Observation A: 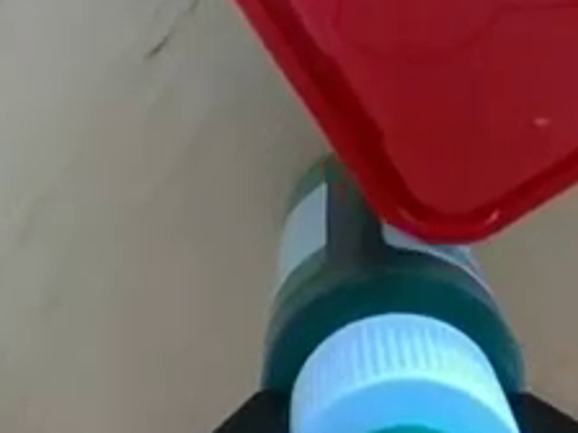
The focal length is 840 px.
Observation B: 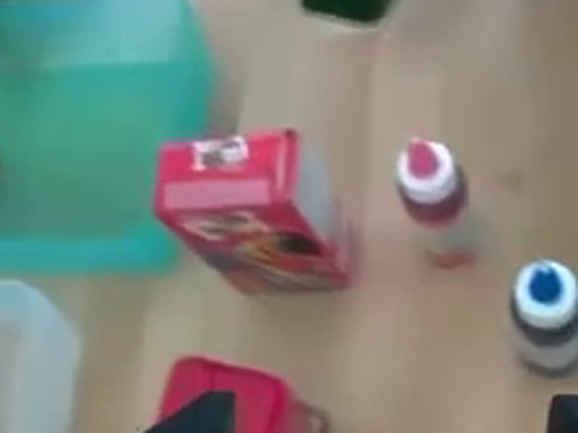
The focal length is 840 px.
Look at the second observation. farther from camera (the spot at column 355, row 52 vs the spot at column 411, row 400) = spot at column 355, row 52
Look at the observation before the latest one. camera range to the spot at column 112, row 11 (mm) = 168
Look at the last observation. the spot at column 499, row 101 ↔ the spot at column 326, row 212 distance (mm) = 148
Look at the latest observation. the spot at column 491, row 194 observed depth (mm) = 499
